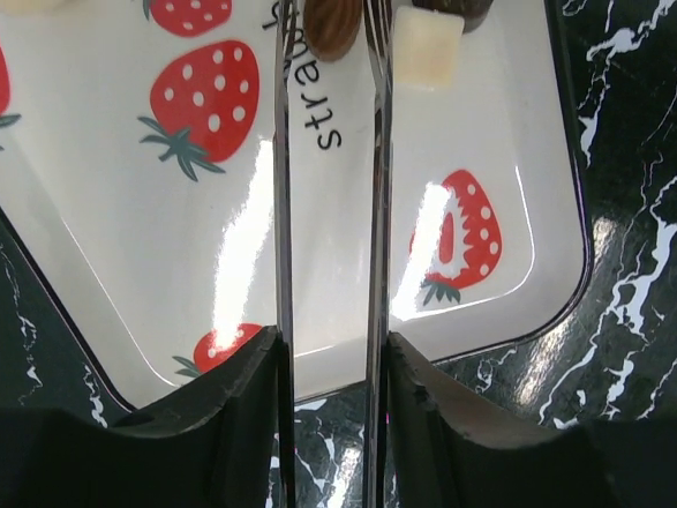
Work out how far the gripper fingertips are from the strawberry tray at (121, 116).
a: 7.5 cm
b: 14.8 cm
b
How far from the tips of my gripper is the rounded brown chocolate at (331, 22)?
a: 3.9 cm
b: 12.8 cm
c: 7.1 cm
b
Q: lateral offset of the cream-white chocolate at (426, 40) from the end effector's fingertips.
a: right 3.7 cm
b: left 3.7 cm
a
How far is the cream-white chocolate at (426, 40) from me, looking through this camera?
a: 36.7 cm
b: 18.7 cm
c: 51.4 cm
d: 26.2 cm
b
